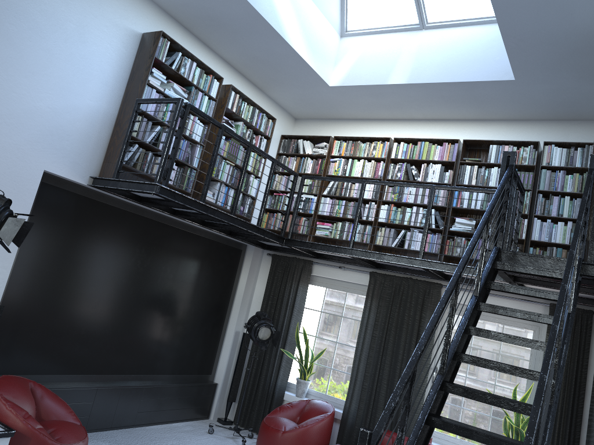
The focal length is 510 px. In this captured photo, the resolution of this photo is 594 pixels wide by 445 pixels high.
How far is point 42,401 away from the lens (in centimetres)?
425

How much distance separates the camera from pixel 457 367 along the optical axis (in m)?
3.20

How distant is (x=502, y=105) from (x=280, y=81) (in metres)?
2.77

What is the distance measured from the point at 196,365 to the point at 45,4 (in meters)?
4.60

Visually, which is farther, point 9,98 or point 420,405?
point 420,405

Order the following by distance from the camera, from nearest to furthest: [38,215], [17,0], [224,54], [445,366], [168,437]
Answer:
1. [445,366]
2. [17,0]
3. [38,215]
4. [168,437]
5. [224,54]

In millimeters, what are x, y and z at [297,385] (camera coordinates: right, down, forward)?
(11, 2398, 6701)

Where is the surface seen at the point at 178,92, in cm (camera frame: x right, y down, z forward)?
(-128, -119, 559)

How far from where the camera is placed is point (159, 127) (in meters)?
5.40

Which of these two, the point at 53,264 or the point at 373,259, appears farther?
the point at 373,259

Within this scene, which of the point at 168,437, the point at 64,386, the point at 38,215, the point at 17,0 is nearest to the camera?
the point at 17,0

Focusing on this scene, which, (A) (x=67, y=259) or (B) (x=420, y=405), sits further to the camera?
(B) (x=420, y=405)

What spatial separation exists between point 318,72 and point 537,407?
4903mm

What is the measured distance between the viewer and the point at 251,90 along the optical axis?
7048mm

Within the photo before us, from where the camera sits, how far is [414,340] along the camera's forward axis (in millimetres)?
6051

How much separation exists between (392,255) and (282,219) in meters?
2.12

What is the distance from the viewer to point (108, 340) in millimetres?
5559

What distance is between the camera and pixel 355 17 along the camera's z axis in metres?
6.45

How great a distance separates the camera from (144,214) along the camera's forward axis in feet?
19.1

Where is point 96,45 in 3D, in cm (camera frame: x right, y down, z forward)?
(-194, -152, 497)

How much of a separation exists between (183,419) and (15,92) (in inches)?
173

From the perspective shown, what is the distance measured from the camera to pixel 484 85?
5.65 meters

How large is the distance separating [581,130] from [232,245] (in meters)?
4.60
